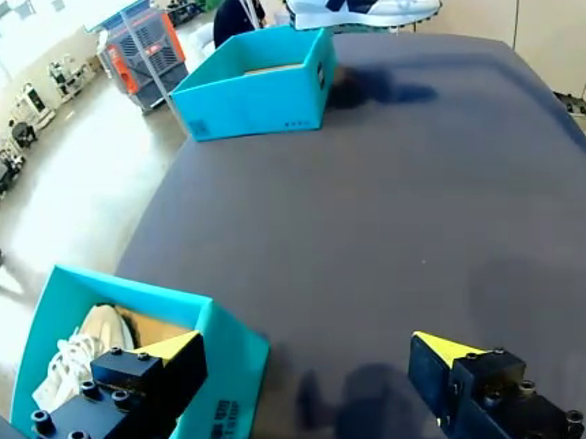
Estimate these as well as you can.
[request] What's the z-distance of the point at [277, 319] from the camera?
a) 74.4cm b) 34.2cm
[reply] b
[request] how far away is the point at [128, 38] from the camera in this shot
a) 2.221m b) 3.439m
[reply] a
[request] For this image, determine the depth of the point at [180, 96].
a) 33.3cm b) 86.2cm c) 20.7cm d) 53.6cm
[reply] d
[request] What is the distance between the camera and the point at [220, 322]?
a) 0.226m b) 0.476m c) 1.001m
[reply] a
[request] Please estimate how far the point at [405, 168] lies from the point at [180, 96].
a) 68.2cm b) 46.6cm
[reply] b
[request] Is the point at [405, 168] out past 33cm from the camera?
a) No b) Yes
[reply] b
